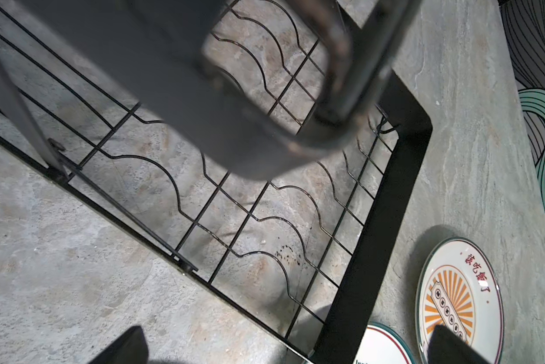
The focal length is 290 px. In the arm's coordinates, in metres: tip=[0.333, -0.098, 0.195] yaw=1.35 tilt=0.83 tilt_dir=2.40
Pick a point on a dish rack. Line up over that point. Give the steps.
Dish rack: at (286, 245)
Where the gripper would land: (185, 275)
Offset right in the picture ~ 0.095 m
Offset up in the picture ~ 0.022 m
Picture right, in the arm's axes = (cos(yaw), sin(yaw)) = (cos(1.35), sin(1.35)) = (0.219, 0.976)
Picture up, in the arm's axes = (-sin(yaw), cos(yaw)) = (-0.976, 0.219)
Move = offset right * picture right + offset up * picture up = 0.095 * (0.219, 0.976) + 0.022 * (-0.976, 0.219) = (-0.001, 0.098) m
New position = tip + move = (0.333, -0.098) + (-0.001, 0.098) = (0.332, 0.000) m
Length of the move = sqrt((-0.001)**2 + 0.098**2) = 0.098 m
Already lined up (within 0.02 m)? 0.098 >= 0.02, so no
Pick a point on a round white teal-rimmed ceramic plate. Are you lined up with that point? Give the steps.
Round white teal-rimmed ceramic plate: at (456, 299)
Where the gripper would land: (185, 275)
Offset right in the picture ~ 0.381 m
Offset up in the picture ~ -0.053 m
Picture right, in the arm's axes = (cos(yaw), sin(yaw)) = (cos(1.35), sin(1.35)) = (0.219, 0.976)
Picture up, in the arm's axes = (-sin(yaw), cos(yaw)) = (-0.976, 0.219)
Move = offset right * picture right + offset up * picture up = 0.381 * (0.219, 0.976) + (-0.053) * (-0.976, 0.219) = (0.135, 0.360) m
New position = tip + move = (0.333, -0.098) + (0.135, 0.360) = (0.468, 0.262) m
Length of the move = sqrt(0.135**2 + 0.360**2) = 0.384 m
Lined up (within 0.02 m)? 0.384 >= 0.02, so no
